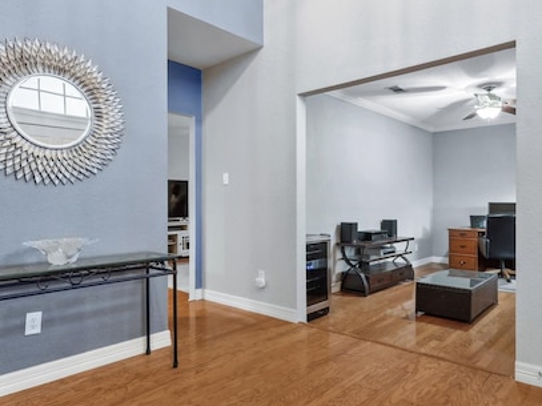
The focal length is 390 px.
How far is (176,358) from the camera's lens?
2623mm

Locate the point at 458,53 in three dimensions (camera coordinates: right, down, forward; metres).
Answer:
(1.22, -0.96, 2.40)

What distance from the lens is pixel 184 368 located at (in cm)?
260

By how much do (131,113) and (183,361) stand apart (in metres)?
1.73

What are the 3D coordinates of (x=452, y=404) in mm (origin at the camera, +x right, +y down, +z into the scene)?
(942, 1043, 1940)

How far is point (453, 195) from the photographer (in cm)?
684

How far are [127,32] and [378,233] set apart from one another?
3.55 m

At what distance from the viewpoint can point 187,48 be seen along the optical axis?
12.5ft

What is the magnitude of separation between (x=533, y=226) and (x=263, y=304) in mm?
2400

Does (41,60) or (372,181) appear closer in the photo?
(41,60)

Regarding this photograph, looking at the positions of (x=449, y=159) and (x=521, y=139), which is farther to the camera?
(x=449, y=159)

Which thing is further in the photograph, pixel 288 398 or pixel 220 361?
pixel 220 361

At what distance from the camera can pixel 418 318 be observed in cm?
347

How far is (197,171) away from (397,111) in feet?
10.9

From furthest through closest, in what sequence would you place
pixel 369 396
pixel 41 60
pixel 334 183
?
1. pixel 334 183
2. pixel 41 60
3. pixel 369 396

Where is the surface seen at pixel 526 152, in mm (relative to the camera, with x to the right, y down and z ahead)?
(1488, -294, 2112)

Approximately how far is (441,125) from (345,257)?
3.55 meters

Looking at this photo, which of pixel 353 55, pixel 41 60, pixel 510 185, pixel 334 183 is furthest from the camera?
pixel 510 185

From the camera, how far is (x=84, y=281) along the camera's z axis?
8.86 feet

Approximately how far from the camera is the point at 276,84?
3582 millimetres

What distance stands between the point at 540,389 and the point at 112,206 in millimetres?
2844

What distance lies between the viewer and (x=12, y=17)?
2.43 m

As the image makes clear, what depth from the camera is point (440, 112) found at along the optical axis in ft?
19.2
